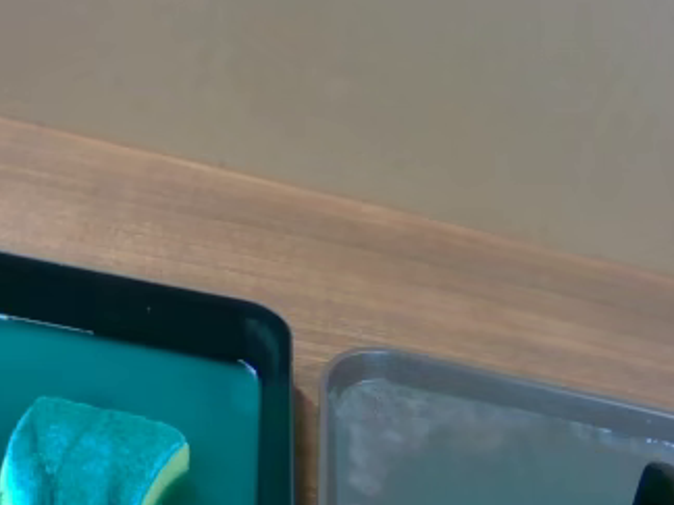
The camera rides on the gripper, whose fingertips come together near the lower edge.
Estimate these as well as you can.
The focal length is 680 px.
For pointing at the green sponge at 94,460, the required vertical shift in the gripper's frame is down.
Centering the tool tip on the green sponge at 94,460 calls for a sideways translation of 8 centimeters to the left.
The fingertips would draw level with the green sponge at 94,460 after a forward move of 13 centimeters.
